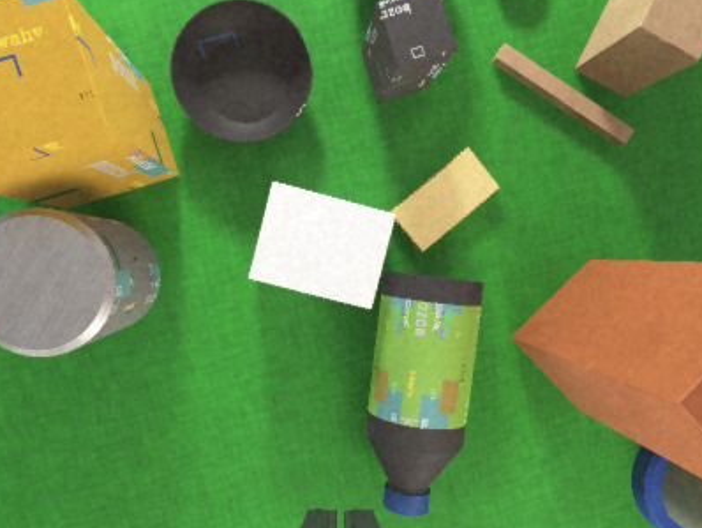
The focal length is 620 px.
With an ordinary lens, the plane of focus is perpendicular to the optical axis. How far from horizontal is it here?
5 deg

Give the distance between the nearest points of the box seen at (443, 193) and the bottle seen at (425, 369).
1.4 cm

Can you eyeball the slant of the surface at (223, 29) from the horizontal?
46 deg

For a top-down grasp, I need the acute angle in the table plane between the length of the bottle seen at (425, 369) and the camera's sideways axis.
83 deg

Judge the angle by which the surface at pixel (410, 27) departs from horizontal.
0 deg

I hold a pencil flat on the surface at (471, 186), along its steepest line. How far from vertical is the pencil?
90 deg

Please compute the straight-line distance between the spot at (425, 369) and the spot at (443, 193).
12.3 cm

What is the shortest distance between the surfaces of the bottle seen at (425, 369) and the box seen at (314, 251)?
0.6 cm

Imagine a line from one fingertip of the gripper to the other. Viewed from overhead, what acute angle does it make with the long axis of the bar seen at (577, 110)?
31 deg

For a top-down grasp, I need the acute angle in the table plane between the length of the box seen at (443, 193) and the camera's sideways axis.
40 deg

